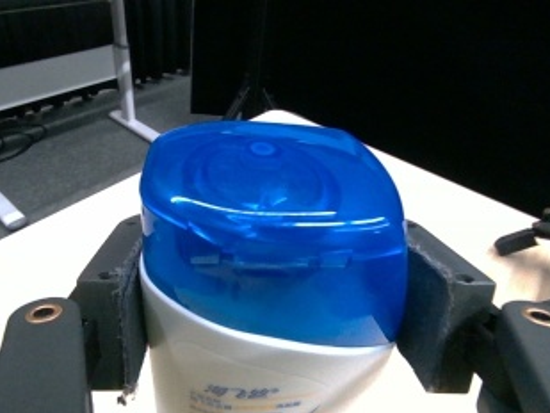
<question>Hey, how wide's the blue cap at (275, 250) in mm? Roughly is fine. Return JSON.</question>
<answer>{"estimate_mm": 49}</answer>
